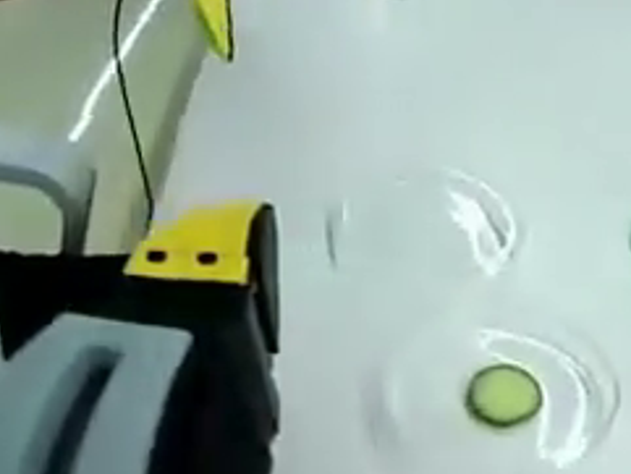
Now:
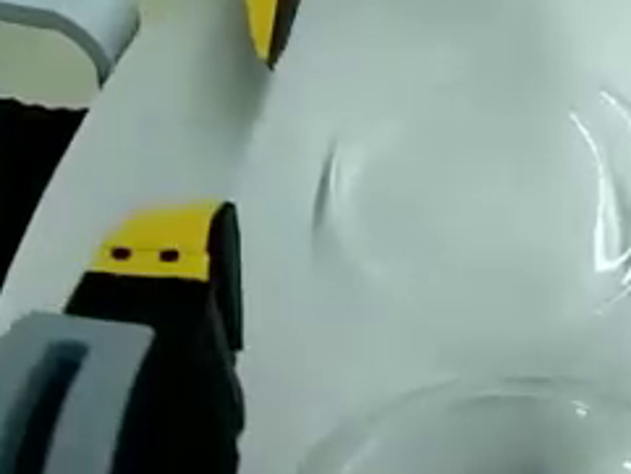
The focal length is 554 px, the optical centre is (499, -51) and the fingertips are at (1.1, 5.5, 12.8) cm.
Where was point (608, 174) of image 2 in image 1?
[476, 215]
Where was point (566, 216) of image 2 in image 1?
[457, 237]
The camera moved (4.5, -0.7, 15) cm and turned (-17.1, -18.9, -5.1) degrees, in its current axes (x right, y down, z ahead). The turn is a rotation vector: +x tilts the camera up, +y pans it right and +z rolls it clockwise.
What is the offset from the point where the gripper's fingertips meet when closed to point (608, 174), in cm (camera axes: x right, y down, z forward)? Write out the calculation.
Match in image 1: (476, 215)
Lens distortion: too large to triangulate
Depth: about 17.4 cm
Right of the camera: about 3.7 cm
Down from the camera: about 7.6 cm
From the fingertips = (right, down, depth) - fingertips = (3.7, 7.6, 17.4) - (1.1, 5.5, 12.8) = (2.6, 2.1, 4.6) cm
Would closing now pinch that exact spot? no
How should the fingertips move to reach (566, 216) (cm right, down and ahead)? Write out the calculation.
Match in image 1: (457, 237)
Lens distortion: too large to triangulate
Depth: about 16.0 cm
Right of the camera: about 2.1 cm
Down from the camera: about 8.4 cm
From the fingertips = (right, down, depth) - fingertips = (2.1, 8.4, 16.0) - (1.1, 5.5, 12.8) = (1.0, 2.9, 3.2) cm
Would closing now pinch that exact spot? no
